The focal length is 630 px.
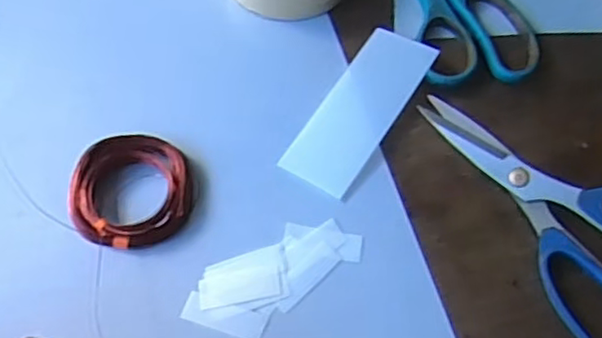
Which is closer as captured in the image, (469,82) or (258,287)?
(258,287)

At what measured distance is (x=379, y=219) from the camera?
0.358m

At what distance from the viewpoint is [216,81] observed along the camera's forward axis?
1.319 feet

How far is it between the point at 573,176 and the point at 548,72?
70 millimetres

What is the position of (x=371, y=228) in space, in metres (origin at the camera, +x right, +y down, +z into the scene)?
(0.040, 0.033, 0.357)

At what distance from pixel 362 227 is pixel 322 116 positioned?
0.073 metres

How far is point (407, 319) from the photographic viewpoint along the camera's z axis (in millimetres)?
338

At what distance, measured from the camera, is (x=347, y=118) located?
0.381 m

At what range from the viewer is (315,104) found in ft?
1.269

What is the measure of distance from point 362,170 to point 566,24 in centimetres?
17.9

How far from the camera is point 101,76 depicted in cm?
40.3

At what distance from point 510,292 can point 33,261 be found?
25.6cm

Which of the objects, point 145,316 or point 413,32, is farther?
point 413,32

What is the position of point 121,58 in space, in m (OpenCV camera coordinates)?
(-0.116, -0.072, 0.409)

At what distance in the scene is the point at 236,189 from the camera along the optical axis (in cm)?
36.6

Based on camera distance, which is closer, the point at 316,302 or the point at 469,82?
the point at 316,302

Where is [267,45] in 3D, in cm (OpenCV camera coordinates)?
(-2.2, -8.1, 41.0)

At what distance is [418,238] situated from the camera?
35.4 centimetres

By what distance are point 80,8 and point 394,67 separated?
211mm

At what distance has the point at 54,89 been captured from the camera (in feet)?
1.294

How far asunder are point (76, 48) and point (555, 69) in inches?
12.14
